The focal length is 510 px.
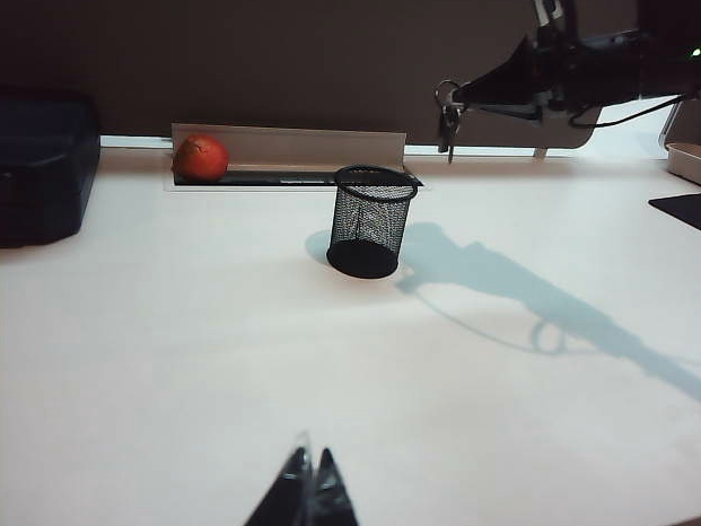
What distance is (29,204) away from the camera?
0.51 m

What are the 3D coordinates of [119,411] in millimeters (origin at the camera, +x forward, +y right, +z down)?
(370, -165, 106)

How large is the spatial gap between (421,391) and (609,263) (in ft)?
1.26

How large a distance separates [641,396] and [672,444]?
5.2 centimetres

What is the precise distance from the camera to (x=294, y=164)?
2.689 feet

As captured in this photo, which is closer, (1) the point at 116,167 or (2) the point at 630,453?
(2) the point at 630,453

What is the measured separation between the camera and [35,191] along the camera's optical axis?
503 mm

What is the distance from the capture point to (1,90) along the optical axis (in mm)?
652

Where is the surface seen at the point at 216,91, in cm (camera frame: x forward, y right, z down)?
(76.1, -19.7, -25.2)

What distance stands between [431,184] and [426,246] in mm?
211

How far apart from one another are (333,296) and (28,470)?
0.942ft

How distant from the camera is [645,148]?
1182 millimetres

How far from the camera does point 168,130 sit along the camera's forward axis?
77.4cm

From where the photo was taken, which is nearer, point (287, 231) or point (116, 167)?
point (287, 231)

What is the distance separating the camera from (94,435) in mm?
351

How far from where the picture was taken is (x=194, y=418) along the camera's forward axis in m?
0.37

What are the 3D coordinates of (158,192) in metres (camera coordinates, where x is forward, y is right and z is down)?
(0.672, -0.249, -0.091)

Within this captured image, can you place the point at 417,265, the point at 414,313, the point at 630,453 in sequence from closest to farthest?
the point at 630,453
the point at 414,313
the point at 417,265

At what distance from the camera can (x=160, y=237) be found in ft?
1.90

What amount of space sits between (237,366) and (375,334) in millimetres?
130

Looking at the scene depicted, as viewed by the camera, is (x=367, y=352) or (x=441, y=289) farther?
(x=441, y=289)

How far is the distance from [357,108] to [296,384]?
1.817 feet

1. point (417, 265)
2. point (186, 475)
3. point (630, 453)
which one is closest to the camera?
point (186, 475)
